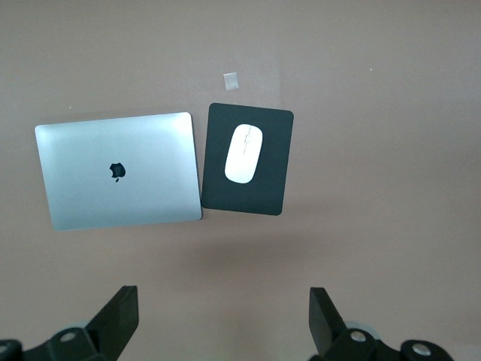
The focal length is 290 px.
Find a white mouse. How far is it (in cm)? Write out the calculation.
Position in the image: (246, 143)
Endpoints: (236, 182), (250, 124)
Size in the image = sqrt((250 - 236)^2 + (182 - 124)^2) = 60 px
Real size: about 11.4 cm
Distance from the camera = focal length * real size / size in the image = 290 * 11.4 / 60 = 55.1 cm
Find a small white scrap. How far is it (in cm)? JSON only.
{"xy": [231, 82], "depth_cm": 55.1}
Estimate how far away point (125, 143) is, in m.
0.556
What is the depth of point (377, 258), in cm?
60.1
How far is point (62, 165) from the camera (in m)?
0.563
